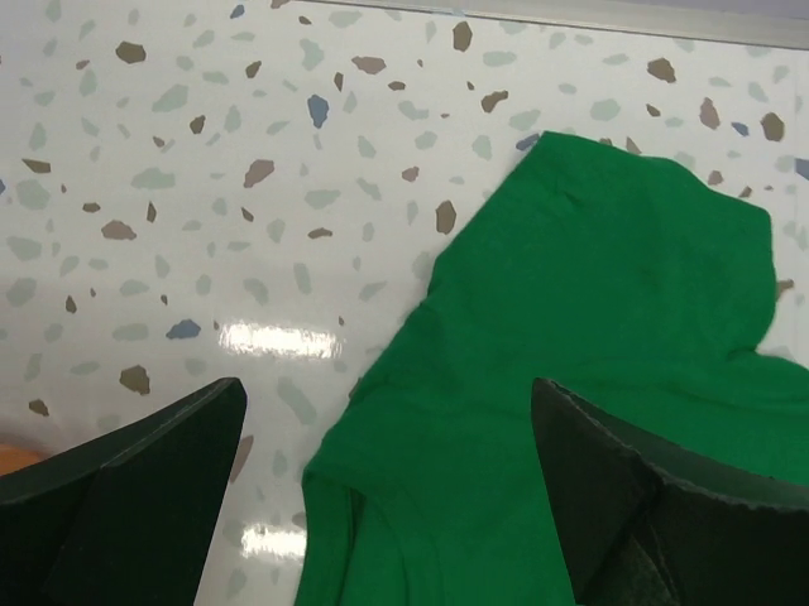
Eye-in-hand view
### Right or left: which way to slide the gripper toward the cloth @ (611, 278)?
right

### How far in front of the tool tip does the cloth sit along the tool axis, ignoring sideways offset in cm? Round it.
approx. 12 centimetres

